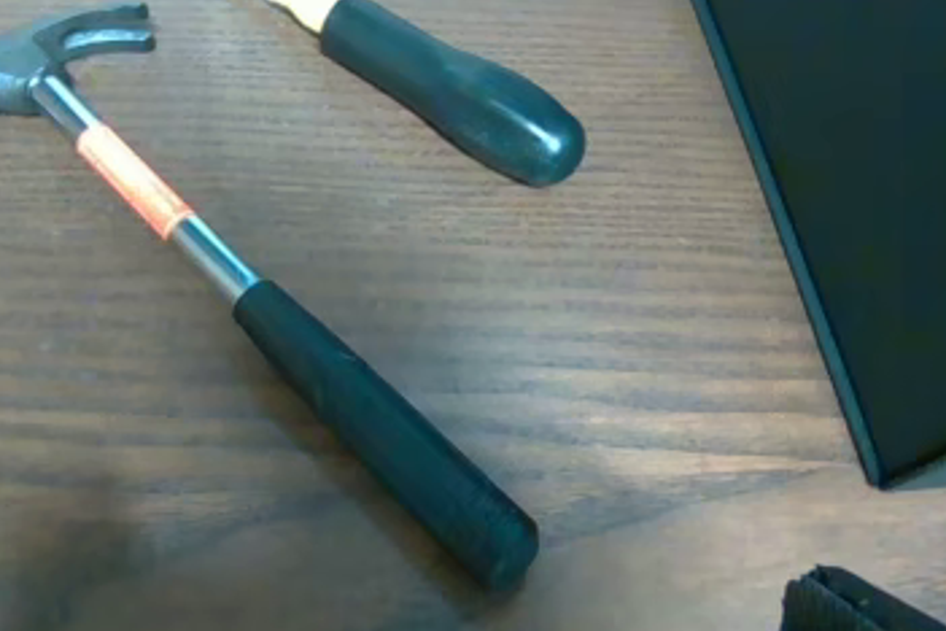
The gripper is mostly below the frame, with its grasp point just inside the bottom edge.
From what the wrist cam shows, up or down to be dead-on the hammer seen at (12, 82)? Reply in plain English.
Nudge it up.

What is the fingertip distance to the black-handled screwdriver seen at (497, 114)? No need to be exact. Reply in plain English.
Around 15 cm, I'd say.

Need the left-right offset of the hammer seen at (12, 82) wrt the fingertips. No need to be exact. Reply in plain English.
9 cm left, roughly.

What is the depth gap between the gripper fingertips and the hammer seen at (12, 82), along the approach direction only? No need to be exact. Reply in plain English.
Approximately 15 cm.

